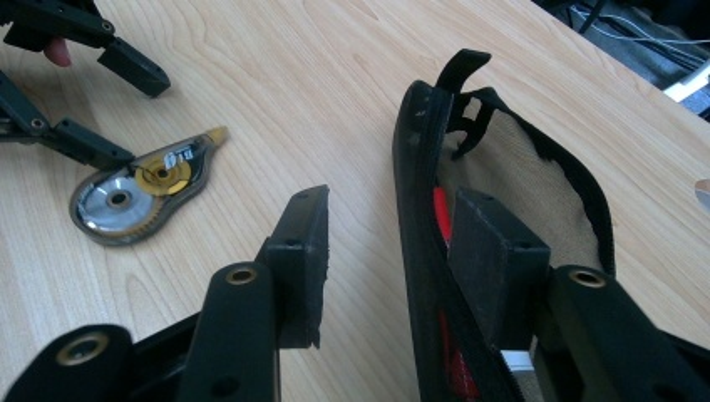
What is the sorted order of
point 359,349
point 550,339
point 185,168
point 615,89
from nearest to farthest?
point 550,339
point 359,349
point 185,168
point 615,89

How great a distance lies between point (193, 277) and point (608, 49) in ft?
6.20

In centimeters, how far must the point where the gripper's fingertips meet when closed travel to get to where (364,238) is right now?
11.5

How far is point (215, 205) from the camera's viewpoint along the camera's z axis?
0.738 ft

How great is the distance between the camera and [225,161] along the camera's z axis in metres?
0.24

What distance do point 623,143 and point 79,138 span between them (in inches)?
15.63

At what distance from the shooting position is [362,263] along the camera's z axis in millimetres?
217

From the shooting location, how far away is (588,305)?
6.1 centimetres

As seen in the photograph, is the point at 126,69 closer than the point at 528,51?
Yes

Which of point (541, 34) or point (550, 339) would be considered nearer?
point (550, 339)

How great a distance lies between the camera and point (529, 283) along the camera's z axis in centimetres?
7.4

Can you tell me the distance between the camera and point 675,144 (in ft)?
1.03

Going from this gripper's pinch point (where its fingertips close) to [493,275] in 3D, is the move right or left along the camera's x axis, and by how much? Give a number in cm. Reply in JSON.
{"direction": "right", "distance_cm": 2.1}

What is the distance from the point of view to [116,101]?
25.8cm

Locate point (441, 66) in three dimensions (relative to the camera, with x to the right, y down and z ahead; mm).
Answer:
(80, -123, 330)

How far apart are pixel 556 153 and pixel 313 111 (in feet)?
0.56

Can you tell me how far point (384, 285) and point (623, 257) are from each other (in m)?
0.17

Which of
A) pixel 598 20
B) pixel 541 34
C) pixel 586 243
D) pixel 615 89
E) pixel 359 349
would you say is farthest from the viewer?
pixel 598 20

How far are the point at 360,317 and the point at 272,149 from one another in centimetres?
12.8

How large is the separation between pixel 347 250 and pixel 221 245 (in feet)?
0.24

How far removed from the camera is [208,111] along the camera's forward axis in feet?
0.87

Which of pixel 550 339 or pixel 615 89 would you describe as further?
pixel 615 89

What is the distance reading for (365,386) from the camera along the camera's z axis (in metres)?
0.18

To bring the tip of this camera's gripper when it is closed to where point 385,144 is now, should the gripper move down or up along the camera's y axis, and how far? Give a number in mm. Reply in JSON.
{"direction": "up", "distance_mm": 50}

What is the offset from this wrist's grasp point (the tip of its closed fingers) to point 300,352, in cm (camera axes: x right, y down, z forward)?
(-3.6, 6.9, 7.4)

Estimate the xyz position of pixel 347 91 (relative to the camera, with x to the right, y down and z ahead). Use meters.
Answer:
(-0.005, -0.090, 0.295)

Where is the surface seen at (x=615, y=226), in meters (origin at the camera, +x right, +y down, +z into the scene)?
(0.188, 0.018, 0.258)
